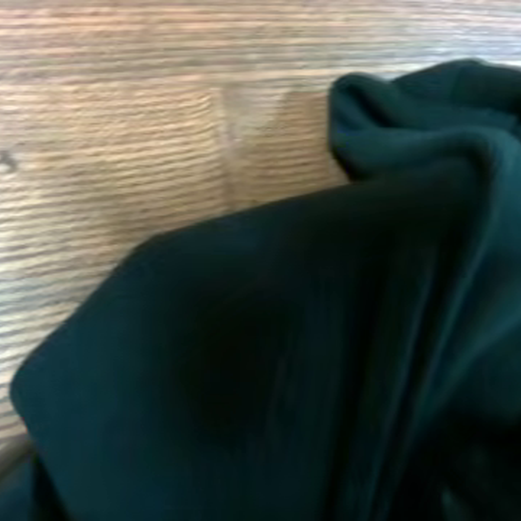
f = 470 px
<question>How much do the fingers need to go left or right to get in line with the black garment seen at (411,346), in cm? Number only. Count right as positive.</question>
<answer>2.8</answer>
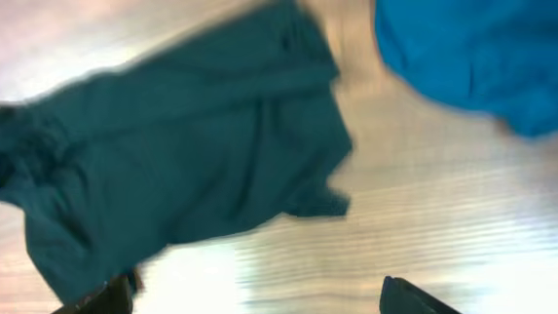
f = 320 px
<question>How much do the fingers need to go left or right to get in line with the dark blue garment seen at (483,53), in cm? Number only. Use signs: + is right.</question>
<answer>23.1</answer>
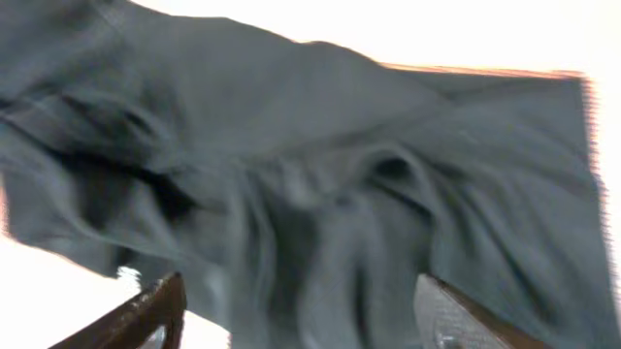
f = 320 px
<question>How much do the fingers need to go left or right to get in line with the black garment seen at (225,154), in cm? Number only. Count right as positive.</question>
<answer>-5.5</answer>
